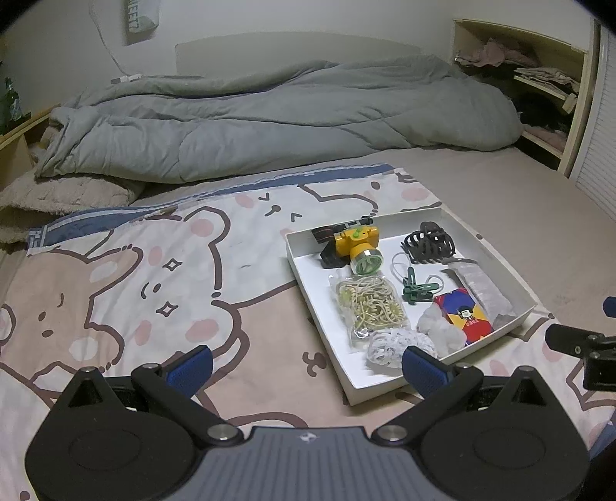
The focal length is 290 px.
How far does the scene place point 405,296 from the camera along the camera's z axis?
0.41m

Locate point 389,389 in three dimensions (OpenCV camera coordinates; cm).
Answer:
(9.1, 11.9, 29.3)

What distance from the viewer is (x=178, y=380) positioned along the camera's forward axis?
102 mm

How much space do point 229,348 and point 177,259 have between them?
216 mm

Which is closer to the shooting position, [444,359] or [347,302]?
[444,359]

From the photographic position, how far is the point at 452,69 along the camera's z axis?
976 mm

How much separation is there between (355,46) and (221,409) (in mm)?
1420

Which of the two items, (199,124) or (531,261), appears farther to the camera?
(199,124)

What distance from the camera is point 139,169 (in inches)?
23.29

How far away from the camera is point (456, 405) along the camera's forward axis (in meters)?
0.07

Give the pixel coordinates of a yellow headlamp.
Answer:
(358, 243)

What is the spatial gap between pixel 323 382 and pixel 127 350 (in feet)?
0.91

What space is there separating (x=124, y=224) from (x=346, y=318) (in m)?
0.50

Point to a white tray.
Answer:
(308,278)

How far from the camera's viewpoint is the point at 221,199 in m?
0.55

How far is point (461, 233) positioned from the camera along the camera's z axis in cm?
47.1

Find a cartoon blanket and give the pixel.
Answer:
(135, 278)

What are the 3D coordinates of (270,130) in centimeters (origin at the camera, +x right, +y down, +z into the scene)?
(-9.9, -41.2, 70.3)

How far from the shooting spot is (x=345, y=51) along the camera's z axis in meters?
0.97

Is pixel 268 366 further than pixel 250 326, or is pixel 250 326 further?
pixel 250 326
